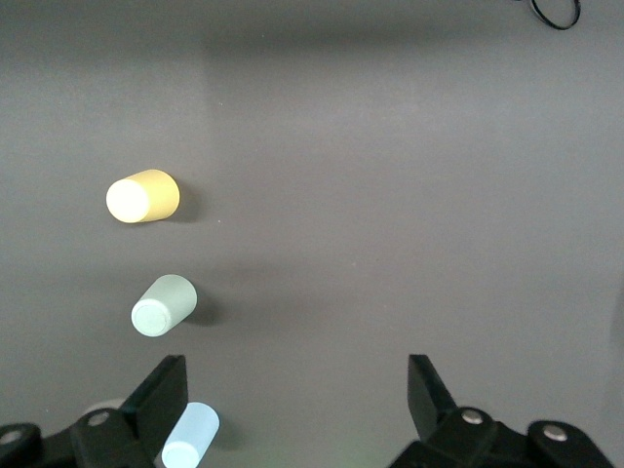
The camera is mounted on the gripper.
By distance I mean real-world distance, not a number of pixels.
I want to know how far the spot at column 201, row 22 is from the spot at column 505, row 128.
457mm
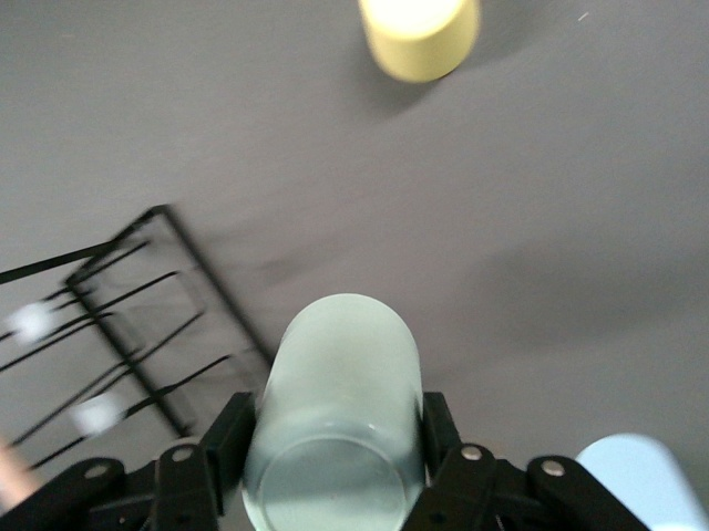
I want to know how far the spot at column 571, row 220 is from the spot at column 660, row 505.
202mm
